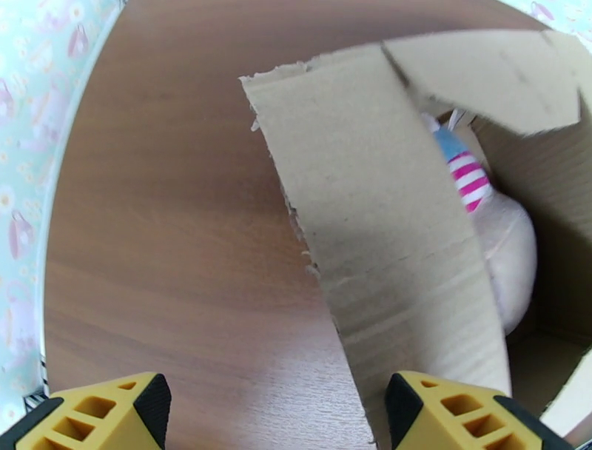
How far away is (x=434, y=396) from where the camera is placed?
0.067m

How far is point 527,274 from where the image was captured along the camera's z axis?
5.89 inches

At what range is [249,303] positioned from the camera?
27.0 centimetres

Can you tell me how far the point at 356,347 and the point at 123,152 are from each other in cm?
31.6

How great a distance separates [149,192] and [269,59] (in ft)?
0.619

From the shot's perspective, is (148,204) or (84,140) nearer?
(148,204)

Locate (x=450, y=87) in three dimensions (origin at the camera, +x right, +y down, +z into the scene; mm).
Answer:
(76, -65, 112)

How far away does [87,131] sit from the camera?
0.318m

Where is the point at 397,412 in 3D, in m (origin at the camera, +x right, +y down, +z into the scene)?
(0.036, 0.056, 0.079)

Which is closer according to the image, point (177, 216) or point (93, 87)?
point (177, 216)

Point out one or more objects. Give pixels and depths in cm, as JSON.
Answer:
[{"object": "pink plush doll", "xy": [509, 255], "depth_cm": 15.4}]

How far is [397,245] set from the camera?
0.351 feet

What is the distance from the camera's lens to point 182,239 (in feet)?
0.932

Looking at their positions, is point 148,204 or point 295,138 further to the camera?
point 148,204

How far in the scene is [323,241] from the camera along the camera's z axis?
0.110 m

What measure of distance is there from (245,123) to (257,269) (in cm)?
14.0

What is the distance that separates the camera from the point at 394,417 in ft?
0.267

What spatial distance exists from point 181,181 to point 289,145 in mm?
199
